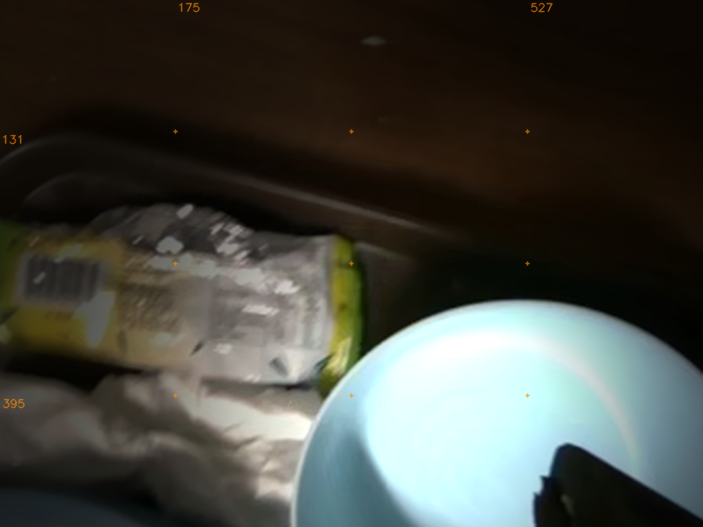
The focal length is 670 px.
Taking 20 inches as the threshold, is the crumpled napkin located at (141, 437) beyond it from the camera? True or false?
false
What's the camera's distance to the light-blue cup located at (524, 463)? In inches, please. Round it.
9 inches
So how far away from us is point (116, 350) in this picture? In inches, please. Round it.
8 inches
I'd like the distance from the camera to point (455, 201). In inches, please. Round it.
9 inches
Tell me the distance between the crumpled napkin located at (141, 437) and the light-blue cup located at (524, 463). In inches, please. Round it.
5 inches
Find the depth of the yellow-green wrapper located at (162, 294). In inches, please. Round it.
8 inches
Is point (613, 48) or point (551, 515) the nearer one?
point (551, 515)
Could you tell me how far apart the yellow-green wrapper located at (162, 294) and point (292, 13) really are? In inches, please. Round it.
4 inches
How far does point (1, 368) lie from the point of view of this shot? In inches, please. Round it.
9 inches
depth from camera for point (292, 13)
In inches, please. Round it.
9 inches
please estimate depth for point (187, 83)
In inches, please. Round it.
9 inches
